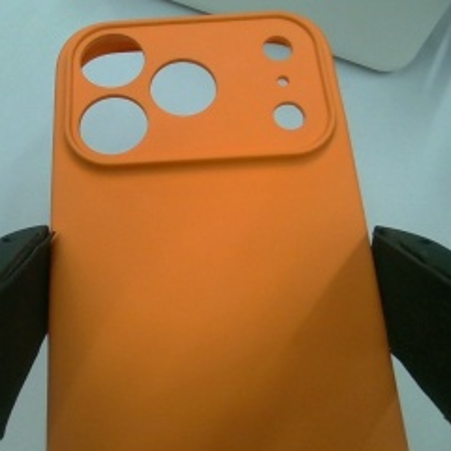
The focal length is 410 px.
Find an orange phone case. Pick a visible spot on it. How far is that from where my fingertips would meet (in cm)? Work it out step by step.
Where the fingertips would meet: pixel (200, 252), depth ≈ 11.4 cm
Orange phone case: pixel (218, 352), depth ≈ 7.9 cm
Ahead = object depth - fingertip depth = 7.9 - 11.4 = -3.5 cm
Right of the fingertips ≈ 0.1 cm
Down from the fingertips ≈ 1.7 cm
Distance = √(ahead² + right² + down²) = √((-3.5)² + 0.1² + 1.7²) = 3.9 cm
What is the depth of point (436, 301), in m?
0.069
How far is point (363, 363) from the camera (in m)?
0.080
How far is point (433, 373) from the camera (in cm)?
7.0
